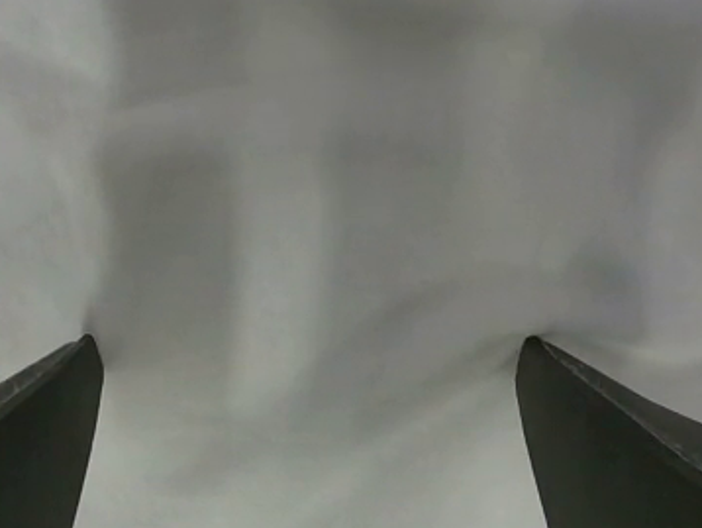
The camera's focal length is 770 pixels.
camera-to-pixel x=618, y=395 distance:
11.3 centimetres
est. distance pixel x=155, y=468 to pixel x=97, y=369:
3.2 centimetres
est. distance pixel x=299, y=120 to pixel x=97, y=521:
10.6 centimetres
nearer to lens (pixel x=299, y=120 / pixel x=155, y=468):
pixel x=299, y=120
deeper of pixel x=97, y=521 and pixel x=512, y=265:
pixel x=97, y=521
depth at pixel x=650, y=334:
15.1 centimetres
pixel x=97, y=369 depth value:
14.6 centimetres
